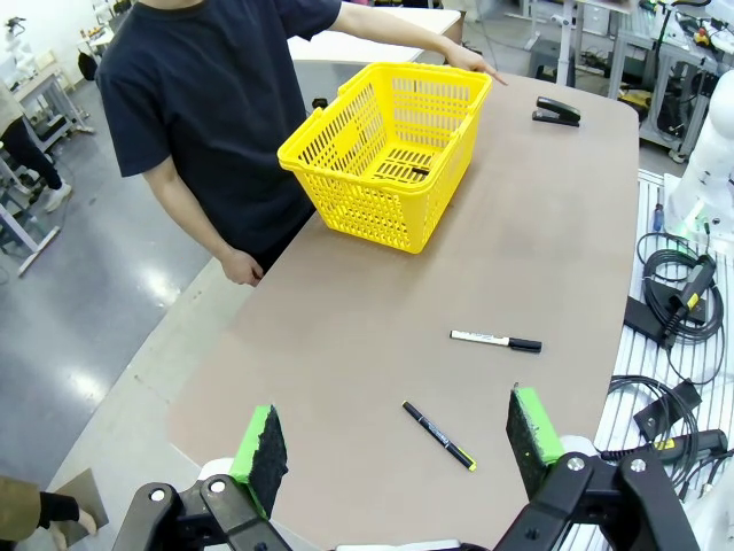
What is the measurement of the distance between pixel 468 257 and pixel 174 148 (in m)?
0.571

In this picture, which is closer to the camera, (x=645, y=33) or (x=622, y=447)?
(x=622, y=447)

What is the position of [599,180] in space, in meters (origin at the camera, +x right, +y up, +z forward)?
(0.483, 0.204, 0.750)

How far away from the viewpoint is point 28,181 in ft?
10.482

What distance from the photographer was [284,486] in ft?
1.682

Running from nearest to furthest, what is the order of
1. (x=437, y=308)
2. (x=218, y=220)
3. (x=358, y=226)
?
(x=437, y=308) < (x=358, y=226) < (x=218, y=220)

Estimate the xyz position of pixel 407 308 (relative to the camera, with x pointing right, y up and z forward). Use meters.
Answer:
(0.066, -0.045, 0.648)

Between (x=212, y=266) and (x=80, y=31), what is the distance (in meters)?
4.824

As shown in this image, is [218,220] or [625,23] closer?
[218,220]

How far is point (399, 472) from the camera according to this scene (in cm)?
50.4

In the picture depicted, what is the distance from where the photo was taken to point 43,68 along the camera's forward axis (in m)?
3.685

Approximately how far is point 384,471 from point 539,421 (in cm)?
45.3

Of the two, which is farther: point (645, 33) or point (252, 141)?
point (645, 33)

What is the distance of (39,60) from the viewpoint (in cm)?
359.0

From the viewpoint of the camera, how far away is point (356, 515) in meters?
0.477

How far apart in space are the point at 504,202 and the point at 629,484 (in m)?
0.727

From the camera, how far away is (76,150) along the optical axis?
3314mm

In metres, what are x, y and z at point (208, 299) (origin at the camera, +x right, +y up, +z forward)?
(-0.756, -0.092, 1.896)

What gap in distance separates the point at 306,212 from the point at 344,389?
1.744ft

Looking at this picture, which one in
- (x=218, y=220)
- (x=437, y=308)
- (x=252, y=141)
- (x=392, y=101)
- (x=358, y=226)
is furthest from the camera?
(x=218, y=220)

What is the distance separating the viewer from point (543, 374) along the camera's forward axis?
54.7 centimetres

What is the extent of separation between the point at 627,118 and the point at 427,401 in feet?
2.901

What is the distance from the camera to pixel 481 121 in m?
0.908
